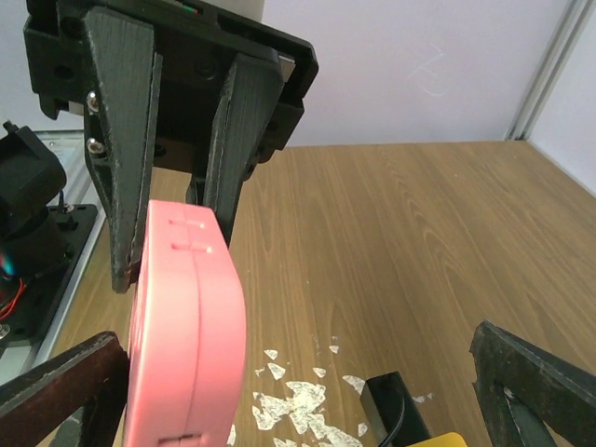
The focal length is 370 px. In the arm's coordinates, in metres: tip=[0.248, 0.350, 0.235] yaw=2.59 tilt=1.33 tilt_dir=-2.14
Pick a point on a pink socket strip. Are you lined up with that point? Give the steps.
Pink socket strip: at (187, 348)
Where the gripper would land if lowered straight down: below the image
Offset right in the image ≈ -0.020 m
Offset up in the image ≈ -0.021 m, ignoring height (the point only appears above the landing spot because of the viewpoint)
Image right, in the arm's axes = (cos(yaw), sin(yaw)) = (cos(2.59), sin(2.59)) = (-0.852, 0.524)
Image up, in the arm's axes = (-sin(yaw), cos(yaw)) = (-0.524, -0.852)
Move = offset right · image right + offset up · image up = -0.020 · (-0.852, 0.524) + (-0.021) · (-0.524, -0.852) = (0.028, 0.007) m
Goal = tip + move = (0.248, 0.350) + (0.028, 0.007) = (0.276, 0.357) m
Length of the move = √(0.028² + 0.007²) = 0.029 m
Lined up (within 0.02 m)? 0.029 ≥ 0.02, so no
